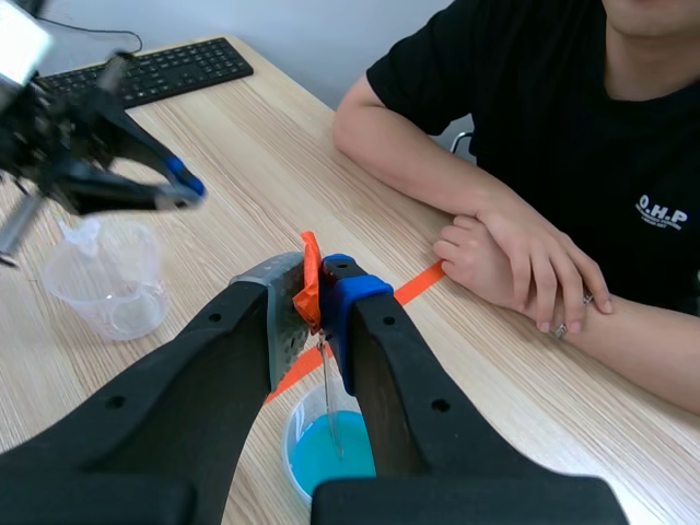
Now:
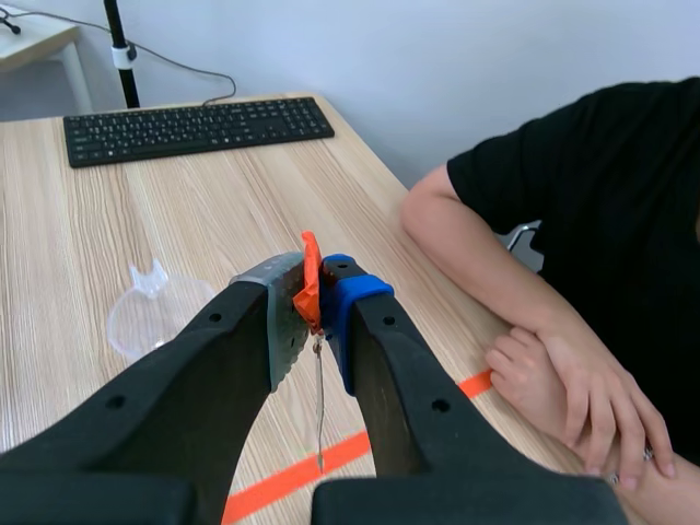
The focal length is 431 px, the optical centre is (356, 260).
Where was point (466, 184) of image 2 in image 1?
[388, 88]
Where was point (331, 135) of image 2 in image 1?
[250, 72]
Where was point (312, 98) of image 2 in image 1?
[223, 39]
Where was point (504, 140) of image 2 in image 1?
[416, 37]
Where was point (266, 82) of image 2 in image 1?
[172, 31]
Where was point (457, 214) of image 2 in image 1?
[384, 120]
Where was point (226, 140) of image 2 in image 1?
[141, 94]
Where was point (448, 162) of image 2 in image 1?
[368, 71]
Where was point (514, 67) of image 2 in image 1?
out of view
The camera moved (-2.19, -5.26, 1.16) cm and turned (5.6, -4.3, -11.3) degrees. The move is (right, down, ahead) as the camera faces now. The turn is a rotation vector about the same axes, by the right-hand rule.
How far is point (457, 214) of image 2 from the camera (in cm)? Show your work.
In image 1: (384, 120)
Lens distortion: small
Corrected for the turn = (384, 120) rotated by (-5.6, 4.3, 11.3) degrees = (438, 175)
Parallax in y = 175 - 214 = -39 px
Pixels from centre = 175 - 260 = -85 px
Depth = (focal length * move down - pixels from centre * move ahead) / parallax = (431 * (-5.26) - (-85) * 1.16) / (-39) = (-2267.06 - (-98.6)) / (-39) = -2168.46 / (-39) = 55.6 cm
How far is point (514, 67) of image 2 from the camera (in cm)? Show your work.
In image 1: out of view, so can't triangulate
Depth: about 74.5 cm
